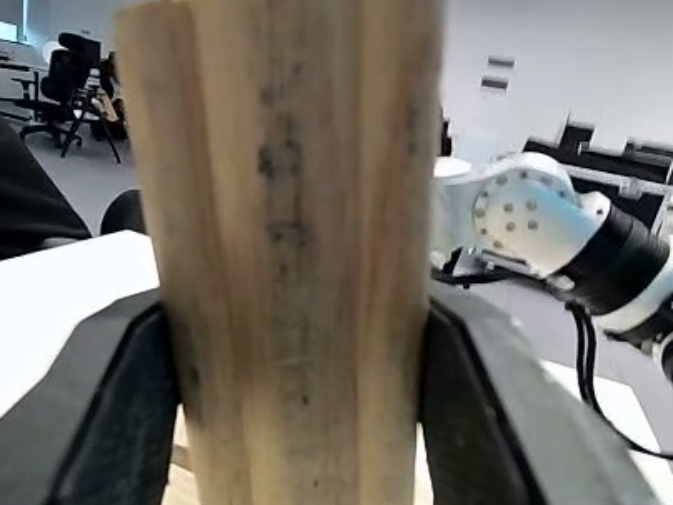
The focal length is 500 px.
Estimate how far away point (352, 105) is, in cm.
6.5
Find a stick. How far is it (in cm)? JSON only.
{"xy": [279, 87], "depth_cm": 6.4}
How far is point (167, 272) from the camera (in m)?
0.079
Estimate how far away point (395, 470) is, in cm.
8.7
